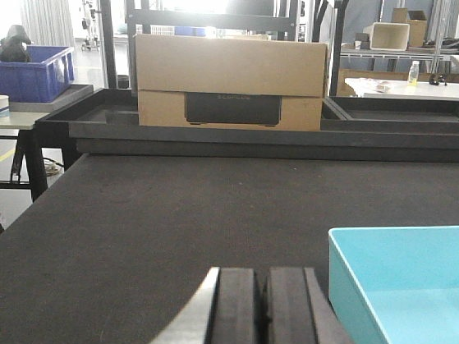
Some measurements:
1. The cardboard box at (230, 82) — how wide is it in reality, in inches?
8.3 inches
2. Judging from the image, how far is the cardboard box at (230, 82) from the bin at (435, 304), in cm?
67.4 centimeters
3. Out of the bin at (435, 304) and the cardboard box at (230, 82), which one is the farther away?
the cardboard box
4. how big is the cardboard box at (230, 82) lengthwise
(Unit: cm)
46.3 centimeters
